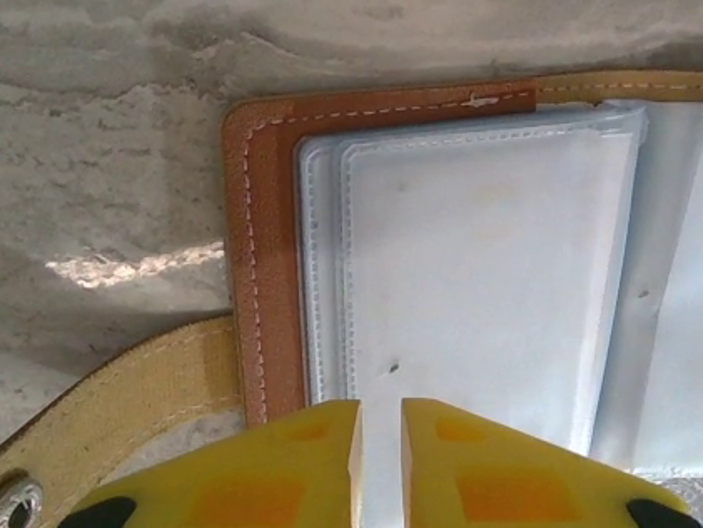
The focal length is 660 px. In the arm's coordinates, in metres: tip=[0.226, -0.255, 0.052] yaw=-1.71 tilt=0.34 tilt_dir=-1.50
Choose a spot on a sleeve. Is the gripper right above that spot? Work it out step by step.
Sleeve: at (481, 289)
Where the gripper would land: (324, 319)
Error right in the picture ≈ 0.028 m
Error up in the picture ≈ 0.004 m
Picture right, in the arm's axes = (cos(yaw), sin(yaw)) = (cos(-1.71), sin(-1.71)) = (-0.139, -0.990)
Picture up, in the arm's axes = (-sin(yaw), cos(yaw)) = (0.990, -0.139)
Move = error right * picture right + error up * picture up = 0.028 * (-0.139, -0.990) + 0.004 * (0.990, -0.139) = (0.000, -0.028) m
Target = tip + move = (0.226, -0.255) + (0.000, -0.028) = (0.226, -0.283) m
Length of the move = sqrt(0.000^2 + (-0.028)^2) = 0.028 m
Lined up (within 0.02 m)? 0.028 >= 0.02, so no
